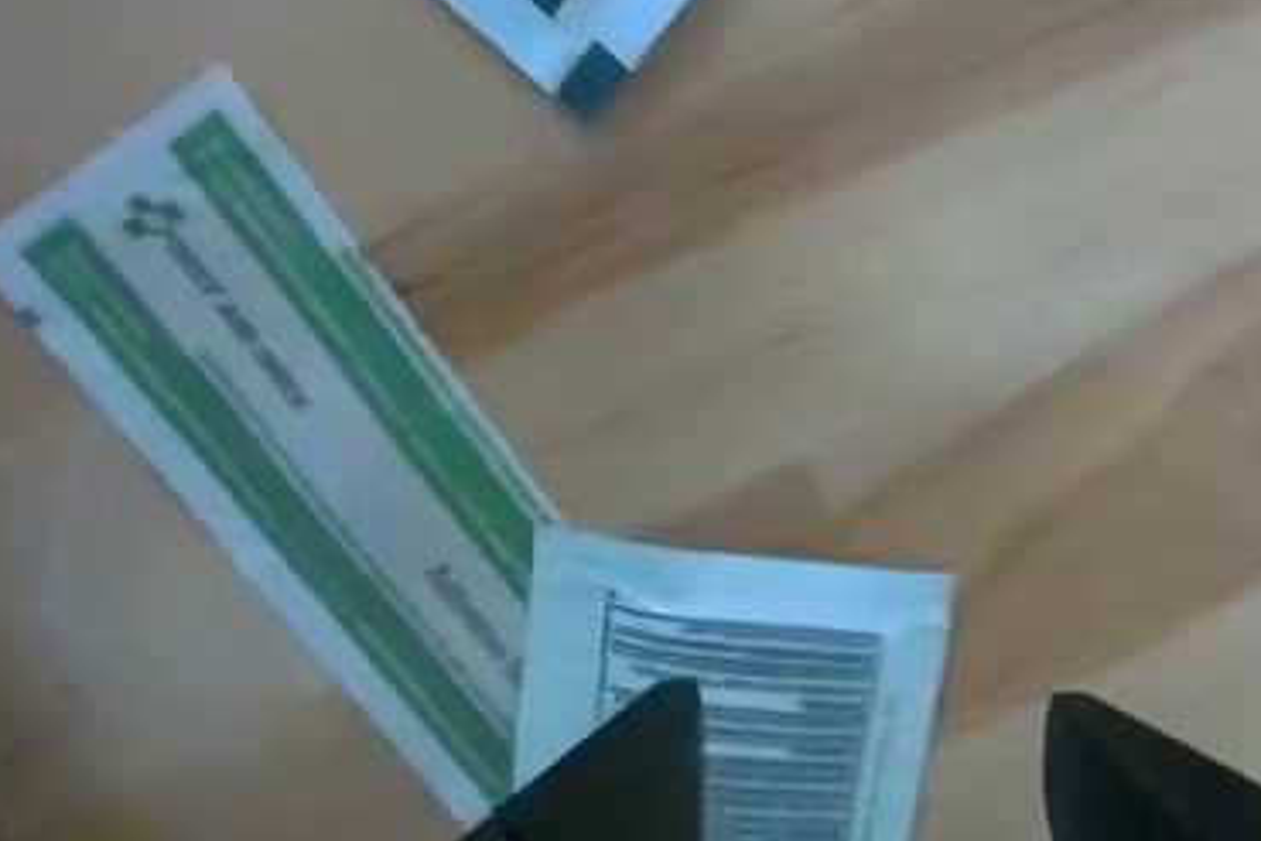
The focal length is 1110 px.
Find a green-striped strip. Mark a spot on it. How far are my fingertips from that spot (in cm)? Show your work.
Where the fingertips would meet: pixel (891, 736), depth ≈ 11.0 cm
Green-striped strip: pixel (418, 411), depth ≈ 12.8 cm
Ahead = object depth − fingertip depth = 12.8 − 11.0 = 1.8 cm
Right of the fingertips ≈ -5.3 cm
Down from the fingertips ≈ -3.4 cm
Total distance = √(ahead² + right² + down²) = √(1.8² + (-5.3)² + (-3.4)²) = 6.5 cm
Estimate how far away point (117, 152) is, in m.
0.117
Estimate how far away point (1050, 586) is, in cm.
14.1
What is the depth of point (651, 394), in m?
0.130
